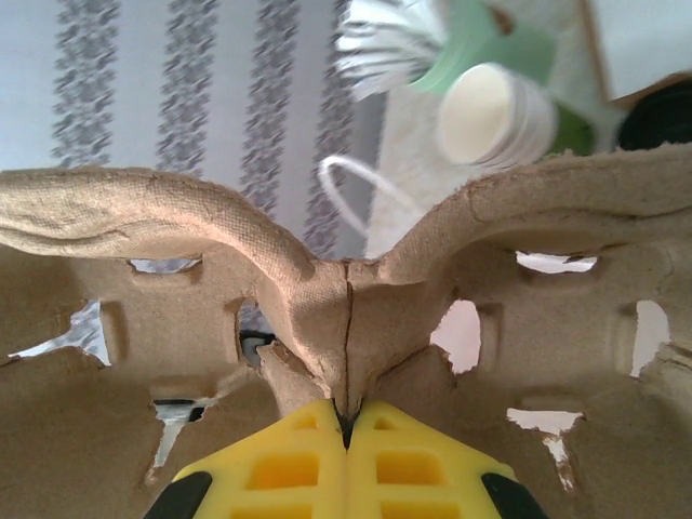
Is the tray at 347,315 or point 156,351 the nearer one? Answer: Pretty sure it's the tray at 347,315.
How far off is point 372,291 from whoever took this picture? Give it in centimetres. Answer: It's 8.8 centimetres away.
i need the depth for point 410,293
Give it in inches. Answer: Point 410,293 sits about 3.6 inches away.
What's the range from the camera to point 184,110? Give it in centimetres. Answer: About 66.9 centimetres from the camera.
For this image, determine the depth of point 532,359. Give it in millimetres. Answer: Maybe 112 millimetres.
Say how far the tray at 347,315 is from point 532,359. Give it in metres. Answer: The distance is about 0.057 metres.
